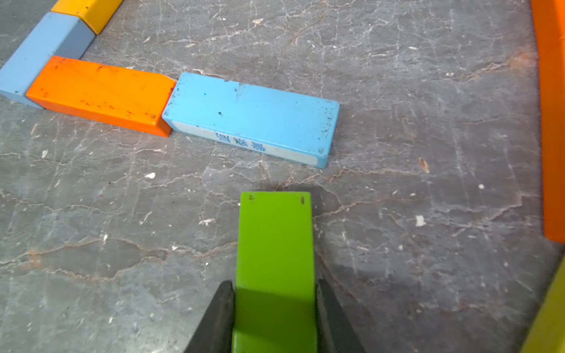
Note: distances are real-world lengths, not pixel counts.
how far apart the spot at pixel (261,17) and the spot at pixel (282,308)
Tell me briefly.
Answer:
6.2 inches
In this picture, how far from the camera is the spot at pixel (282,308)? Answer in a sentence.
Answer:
Its depth is about 3.5 inches.
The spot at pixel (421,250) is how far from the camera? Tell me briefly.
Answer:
Approximately 4.1 inches.
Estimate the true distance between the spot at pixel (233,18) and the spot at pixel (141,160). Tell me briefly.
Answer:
Somewhere around 4.2 inches.
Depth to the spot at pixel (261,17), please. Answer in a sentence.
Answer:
I'd estimate 6.1 inches.
